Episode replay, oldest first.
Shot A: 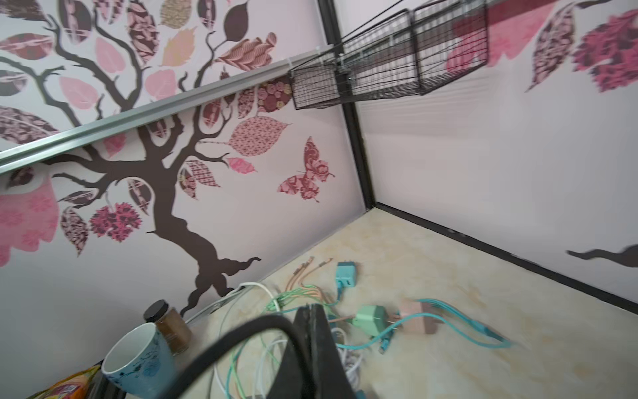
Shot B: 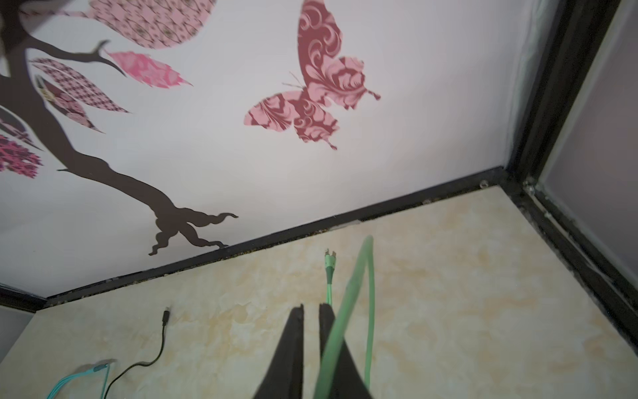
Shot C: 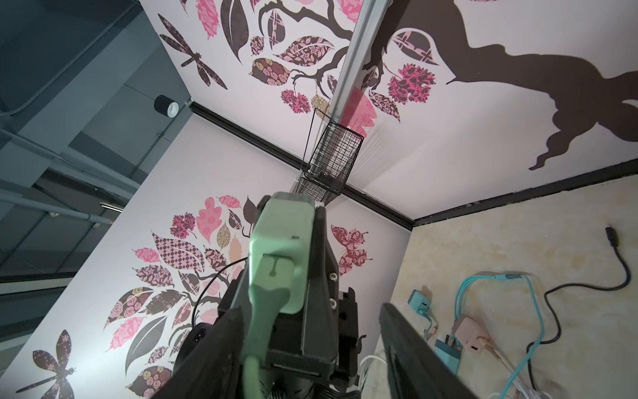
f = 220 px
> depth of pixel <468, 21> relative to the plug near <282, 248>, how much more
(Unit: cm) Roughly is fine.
About 21 centimeters.
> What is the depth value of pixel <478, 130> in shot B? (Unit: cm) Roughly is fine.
About 33 centimeters.
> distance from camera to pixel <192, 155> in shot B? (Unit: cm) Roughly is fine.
About 35 centimeters.
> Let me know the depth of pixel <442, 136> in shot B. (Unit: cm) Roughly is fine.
About 34 centimeters.
